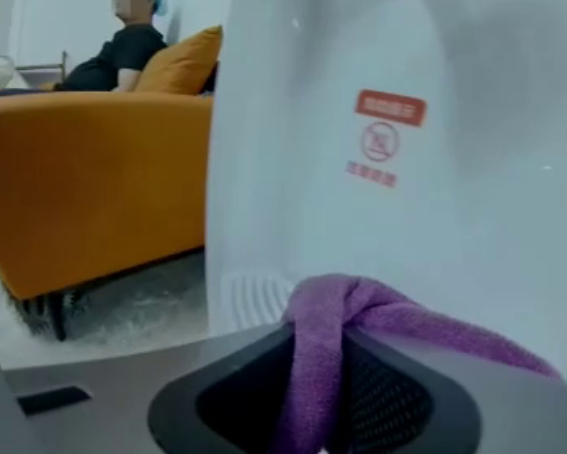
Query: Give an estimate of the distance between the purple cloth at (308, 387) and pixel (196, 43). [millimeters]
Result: 741 mm
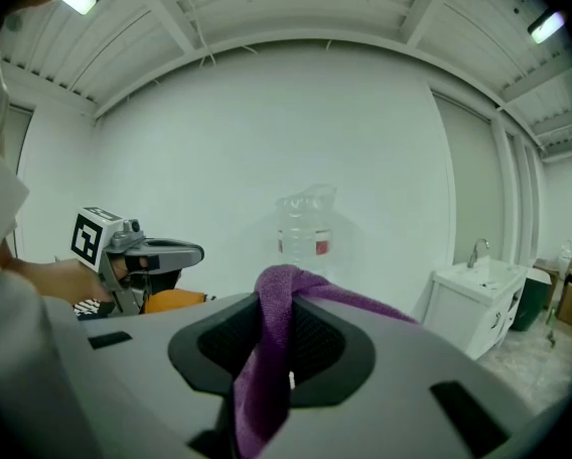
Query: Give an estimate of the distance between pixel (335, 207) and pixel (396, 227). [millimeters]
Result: 484 mm
